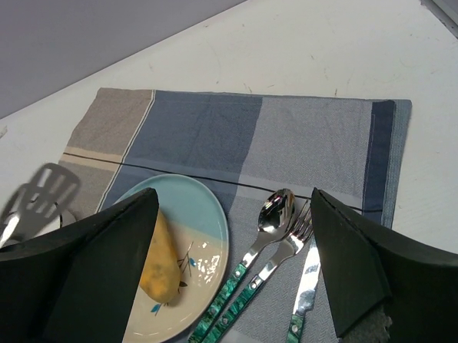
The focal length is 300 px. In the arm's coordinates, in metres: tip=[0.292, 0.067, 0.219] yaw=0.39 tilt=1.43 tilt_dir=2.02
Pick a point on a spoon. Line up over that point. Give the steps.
Spoon: pixel (277, 212)
Going straight down, the gripper lands at: (308, 270)
Error right in the picture ~ -0.025 m
Error up in the picture ~ 0.060 m
Picture right, in the arm's axes = (cos(yaw), sin(yaw)) = (cos(0.39), sin(0.39)) = (0.925, 0.380)
Picture up, in the arm's axes = (-sin(yaw), cos(yaw)) = (-0.380, 0.925)
Move = error right * picture right + error up * picture up = -0.025 * (0.925, 0.380) + 0.060 * (-0.380, 0.925) = (-0.046, 0.046) m
Target = tip + move = (0.292, 0.067) + (-0.046, 0.046) = (0.246, 0.113) m
Distance to move = sqrt((-0.046)**2 + 0.046**2) = 0.065 m
Lined up before moving (within 0.02 m)? 0.065 >= 0.02, so no
